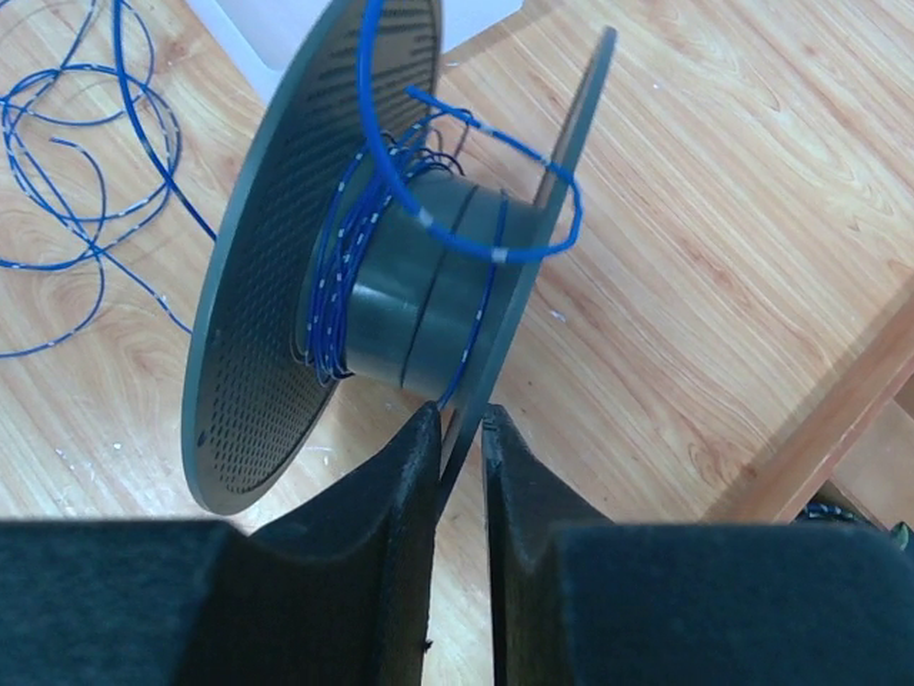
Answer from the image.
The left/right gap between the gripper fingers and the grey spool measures 57 millimeters left.
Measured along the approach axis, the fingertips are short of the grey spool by 13 millimeters.
